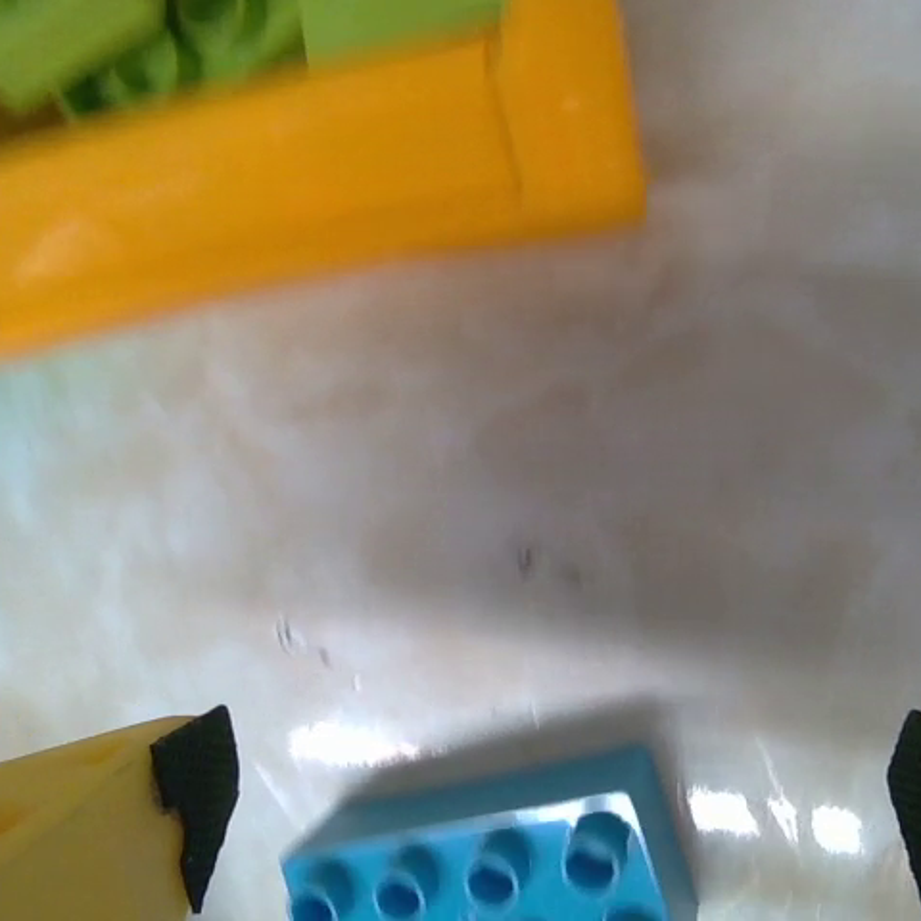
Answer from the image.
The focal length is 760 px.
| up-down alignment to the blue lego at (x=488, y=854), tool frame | down: 3.2 cm |
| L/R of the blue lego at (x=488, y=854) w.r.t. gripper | left |
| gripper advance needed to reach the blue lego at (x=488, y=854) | 1.0 cm |
